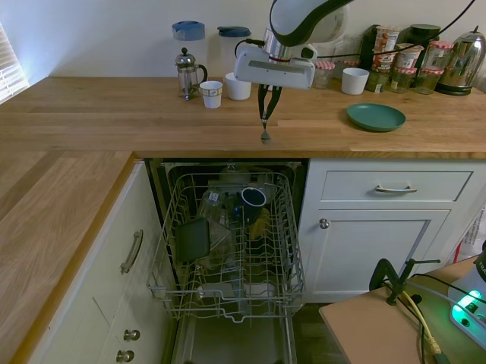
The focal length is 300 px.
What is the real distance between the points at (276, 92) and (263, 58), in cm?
9.8
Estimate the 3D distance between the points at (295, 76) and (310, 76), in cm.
3.9
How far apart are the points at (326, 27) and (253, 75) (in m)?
0.214
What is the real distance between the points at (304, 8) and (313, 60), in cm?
20.5
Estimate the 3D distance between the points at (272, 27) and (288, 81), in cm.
20.1
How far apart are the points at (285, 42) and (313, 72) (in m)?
0.191
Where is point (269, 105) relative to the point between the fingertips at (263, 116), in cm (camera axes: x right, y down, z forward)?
1.6, -2.2, -3.0
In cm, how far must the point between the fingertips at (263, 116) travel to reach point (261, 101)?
4.9
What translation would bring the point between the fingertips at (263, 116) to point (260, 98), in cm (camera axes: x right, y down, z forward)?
-0.9, -3.8, -4.5
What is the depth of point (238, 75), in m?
0.736
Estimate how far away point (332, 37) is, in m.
0.622
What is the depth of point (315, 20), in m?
0.529
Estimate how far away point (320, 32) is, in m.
0.575
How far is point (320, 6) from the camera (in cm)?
50.4
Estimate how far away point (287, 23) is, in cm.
54.2
